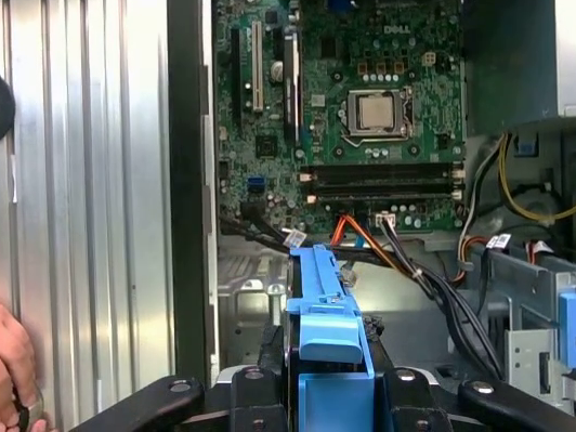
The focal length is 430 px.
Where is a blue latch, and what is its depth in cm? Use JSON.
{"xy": [321, 286], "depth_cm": 17.7}
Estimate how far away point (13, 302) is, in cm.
43.4
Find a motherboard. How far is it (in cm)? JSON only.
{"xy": [340, 102], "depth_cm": 42.4}
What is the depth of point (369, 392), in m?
0.12
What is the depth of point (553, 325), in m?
0.29
